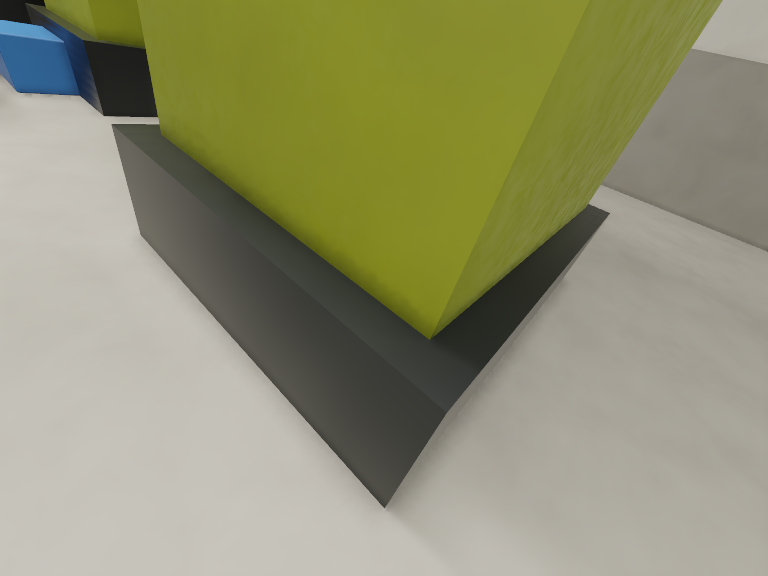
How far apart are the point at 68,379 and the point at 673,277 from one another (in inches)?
85.09

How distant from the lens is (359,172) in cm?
38.2

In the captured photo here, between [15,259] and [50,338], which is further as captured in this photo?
[15,259]

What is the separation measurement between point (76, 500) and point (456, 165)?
0.629 m

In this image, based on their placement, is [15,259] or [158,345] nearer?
[158,345]

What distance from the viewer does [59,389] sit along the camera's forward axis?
1.705ft

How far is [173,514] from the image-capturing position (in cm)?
43.2

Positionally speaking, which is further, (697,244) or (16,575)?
(697,244)

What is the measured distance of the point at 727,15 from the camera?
6.910 feet

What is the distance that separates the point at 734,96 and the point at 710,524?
9.801 ft

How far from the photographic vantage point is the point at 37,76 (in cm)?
143.4

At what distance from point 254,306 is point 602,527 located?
70.8cm

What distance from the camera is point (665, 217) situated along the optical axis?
2.442 meters

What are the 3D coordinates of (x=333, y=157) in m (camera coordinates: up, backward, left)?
(0.164, -0.400, 0.063)

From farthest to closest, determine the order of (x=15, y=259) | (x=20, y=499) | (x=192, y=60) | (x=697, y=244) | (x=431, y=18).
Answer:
(x=697, y=244), (x=15, y=259), (x=192, y=60), (x=20, y=499), (x=431, y=18)

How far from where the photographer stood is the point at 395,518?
0.488 m

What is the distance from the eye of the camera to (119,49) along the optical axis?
1362 mm

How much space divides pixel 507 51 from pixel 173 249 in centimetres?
75.1

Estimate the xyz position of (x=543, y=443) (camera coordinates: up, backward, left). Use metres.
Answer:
(-0.317, -0.651, -0.326)

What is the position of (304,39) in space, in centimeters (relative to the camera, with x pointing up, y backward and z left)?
(28.5, -36.5, 9.1)

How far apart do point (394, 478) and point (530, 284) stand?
39.1 cm

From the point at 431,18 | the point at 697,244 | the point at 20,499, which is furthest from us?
the point at 697,244

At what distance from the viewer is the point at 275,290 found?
0.475 meters
